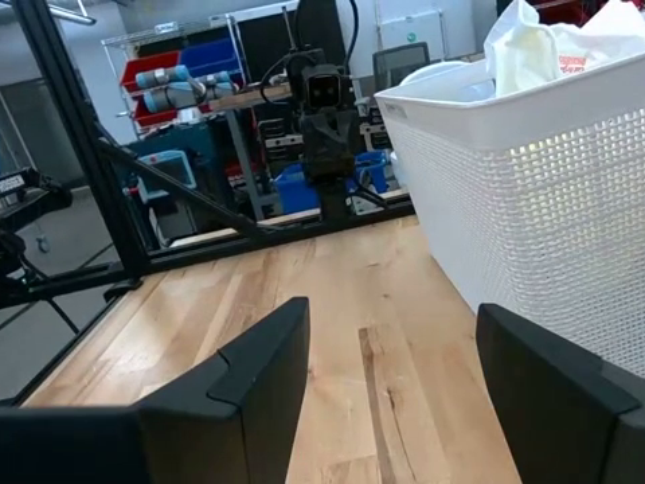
Operator: Is the point at x=390, y=168 further away from the camera than the point at x=497, y=57? Answer in JSON.
Robot: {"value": true}
Operator: Which one is closer up, the point at x=303, y=374 or the point at x=200, y=151? Answer in JSON.
Robot: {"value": "point at x=303, y=374"}
Operator: What is the distance between the camera and the point at x=309, y=90? Report lengths in centimetres. Answer in JSON.
Robot: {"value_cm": 57.4}
